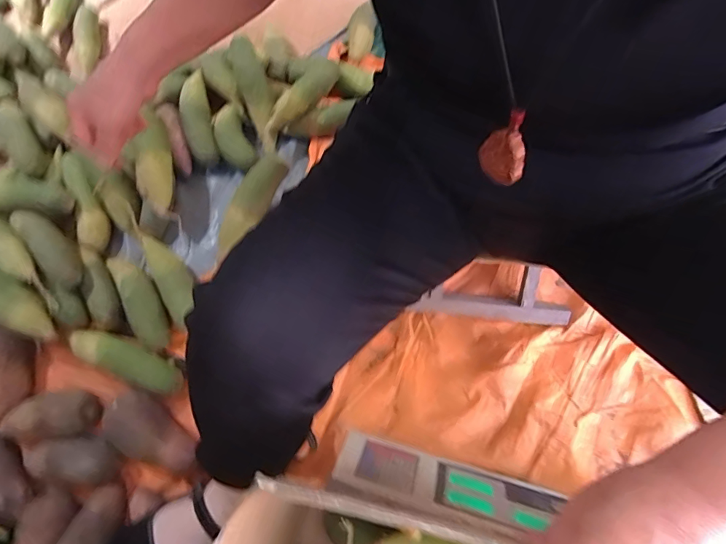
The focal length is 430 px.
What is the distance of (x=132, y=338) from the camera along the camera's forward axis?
2.392 ft

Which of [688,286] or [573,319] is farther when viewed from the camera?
[573,319]

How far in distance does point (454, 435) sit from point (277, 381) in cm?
43.3

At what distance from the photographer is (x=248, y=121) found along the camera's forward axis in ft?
2.949

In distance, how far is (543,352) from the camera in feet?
2.241

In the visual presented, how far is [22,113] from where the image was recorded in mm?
894

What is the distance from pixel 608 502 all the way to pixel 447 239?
0.236 meters

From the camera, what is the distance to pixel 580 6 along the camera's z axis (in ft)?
0.720

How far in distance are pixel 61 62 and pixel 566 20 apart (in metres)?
1.251

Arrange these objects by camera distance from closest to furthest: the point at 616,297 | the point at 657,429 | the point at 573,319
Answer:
the point at 616,297
the point at 657,429
the point at 573,319

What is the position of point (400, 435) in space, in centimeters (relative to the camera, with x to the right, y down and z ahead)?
(5.4, 24.1, 63.3)

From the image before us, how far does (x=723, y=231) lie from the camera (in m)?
0.412

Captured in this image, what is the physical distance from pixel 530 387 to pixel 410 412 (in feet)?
0.603

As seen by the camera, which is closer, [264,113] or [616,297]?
[616,297]

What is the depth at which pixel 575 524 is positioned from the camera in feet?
0.860

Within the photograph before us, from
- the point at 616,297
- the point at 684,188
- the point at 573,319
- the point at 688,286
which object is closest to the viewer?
the point at 684,188

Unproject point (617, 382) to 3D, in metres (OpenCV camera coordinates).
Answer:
(0.382, 0.169, 0.670)

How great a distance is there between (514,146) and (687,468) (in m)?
0.219

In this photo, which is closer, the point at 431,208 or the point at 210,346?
the point at 210,346

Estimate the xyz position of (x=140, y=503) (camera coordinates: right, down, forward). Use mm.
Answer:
(-309, 321, 572)

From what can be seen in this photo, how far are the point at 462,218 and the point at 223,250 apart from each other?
1.646 feet

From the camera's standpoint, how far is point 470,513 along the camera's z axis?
528mm

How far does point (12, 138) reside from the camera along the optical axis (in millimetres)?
874
